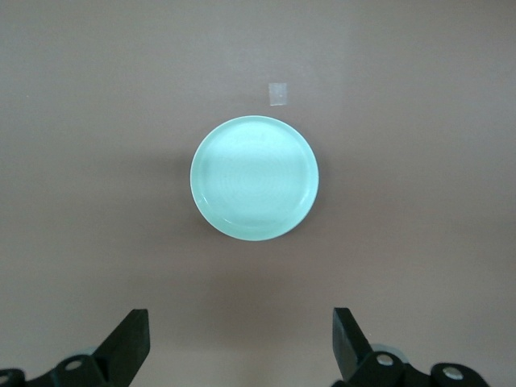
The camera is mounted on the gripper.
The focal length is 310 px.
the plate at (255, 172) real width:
185 millimeters
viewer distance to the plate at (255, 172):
463 millimeters
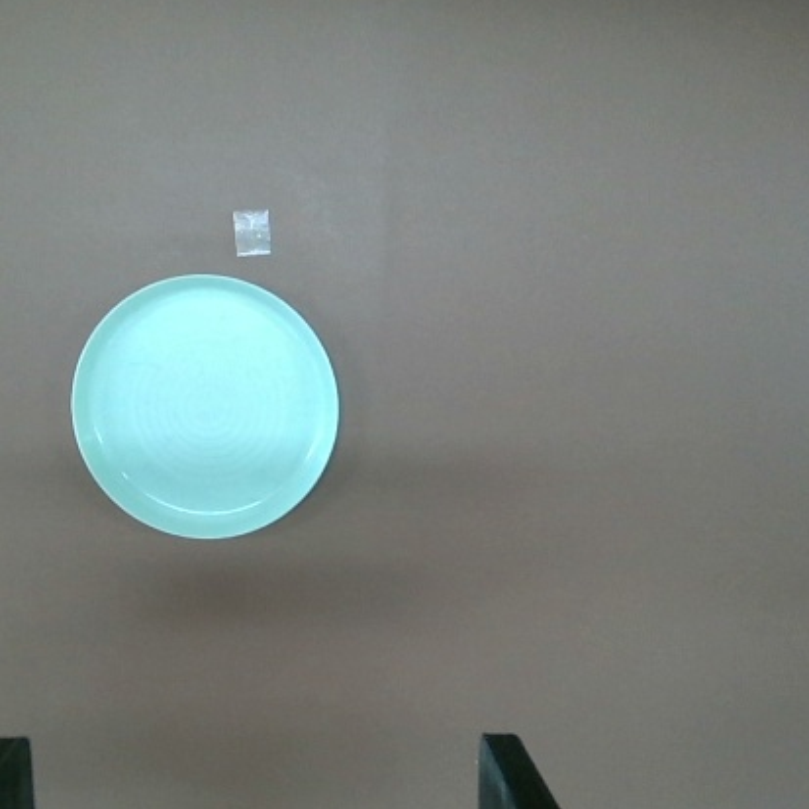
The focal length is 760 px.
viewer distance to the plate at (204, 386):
540 millimeters
